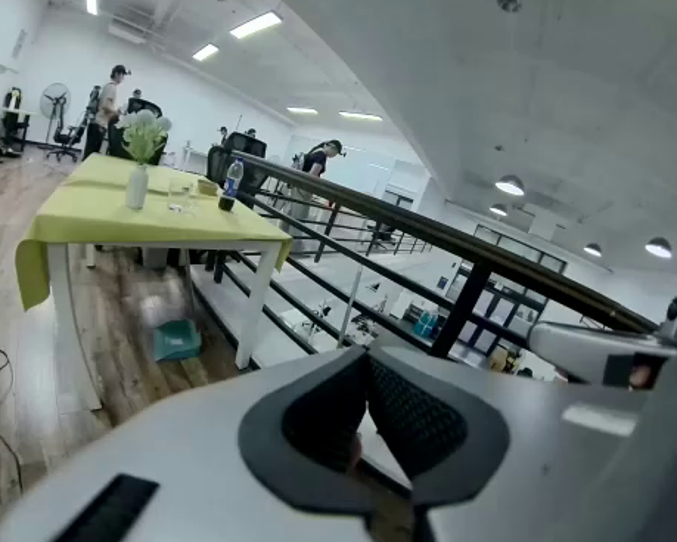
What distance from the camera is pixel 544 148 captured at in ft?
8.80

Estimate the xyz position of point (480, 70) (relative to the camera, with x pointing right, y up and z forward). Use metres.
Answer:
(1.884, 2.657, 1.903)

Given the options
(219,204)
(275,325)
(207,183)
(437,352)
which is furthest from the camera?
(275,325)

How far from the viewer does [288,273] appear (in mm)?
2155

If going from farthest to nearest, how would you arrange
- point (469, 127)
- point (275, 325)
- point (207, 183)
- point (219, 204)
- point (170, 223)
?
1. point (469, 127)
2. point (275, 325)
3. point (207, 183)
4. point (219, 204)
5. point (170, 223)

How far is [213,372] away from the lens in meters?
1.03

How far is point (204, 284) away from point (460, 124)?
438.3cm

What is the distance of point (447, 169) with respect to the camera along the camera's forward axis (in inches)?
172.98

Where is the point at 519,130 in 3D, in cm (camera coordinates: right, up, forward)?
(313.8, 235.0, 264.5)

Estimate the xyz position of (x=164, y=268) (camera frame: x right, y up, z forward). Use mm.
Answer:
(-1389, -15, 1563)

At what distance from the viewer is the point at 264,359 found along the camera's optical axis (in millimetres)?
1131

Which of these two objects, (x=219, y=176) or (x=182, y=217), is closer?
(x=182, y=217)

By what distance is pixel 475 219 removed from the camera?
5994mm

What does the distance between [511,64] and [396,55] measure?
1.73m

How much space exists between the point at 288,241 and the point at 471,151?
15.948 feet

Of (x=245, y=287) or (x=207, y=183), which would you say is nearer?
(x=207, y=183)

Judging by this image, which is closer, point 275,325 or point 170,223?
point 170,223

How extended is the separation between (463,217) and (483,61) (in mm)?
5010

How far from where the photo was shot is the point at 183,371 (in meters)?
0.95

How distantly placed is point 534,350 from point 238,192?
1.52 m

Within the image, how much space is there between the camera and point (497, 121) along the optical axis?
2.70m

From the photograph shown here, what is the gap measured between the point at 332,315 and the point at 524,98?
4.75 m

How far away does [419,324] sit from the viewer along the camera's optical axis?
687.6cm
